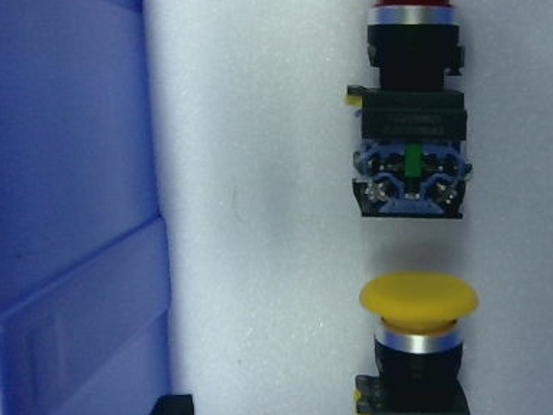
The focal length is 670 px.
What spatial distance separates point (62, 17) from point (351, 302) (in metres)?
0.133

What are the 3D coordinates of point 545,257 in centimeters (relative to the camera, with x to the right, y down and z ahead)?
(9.5, 1.8, 22.9)

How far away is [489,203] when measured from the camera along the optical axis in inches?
9.00

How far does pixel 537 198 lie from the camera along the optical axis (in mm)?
226

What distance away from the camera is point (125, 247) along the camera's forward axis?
0.211 m

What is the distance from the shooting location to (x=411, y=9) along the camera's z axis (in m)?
0.191

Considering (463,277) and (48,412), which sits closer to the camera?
(48,412)

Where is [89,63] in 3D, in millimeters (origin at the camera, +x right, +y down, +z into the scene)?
(-53, -41, 194)

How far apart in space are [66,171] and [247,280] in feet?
0.278

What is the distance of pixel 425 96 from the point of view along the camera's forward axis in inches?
7.70

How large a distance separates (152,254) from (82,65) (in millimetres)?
70

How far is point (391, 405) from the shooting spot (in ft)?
0.706

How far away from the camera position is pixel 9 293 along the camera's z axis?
0.505 feet

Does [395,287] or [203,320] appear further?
[203,320]

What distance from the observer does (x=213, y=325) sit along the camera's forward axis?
0.248 meters

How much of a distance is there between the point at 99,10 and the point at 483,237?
0.146 metres

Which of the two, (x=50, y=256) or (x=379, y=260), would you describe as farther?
(x=379, y=260)

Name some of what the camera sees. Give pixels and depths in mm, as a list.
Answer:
- red-capped button [414,128]: 197 mm
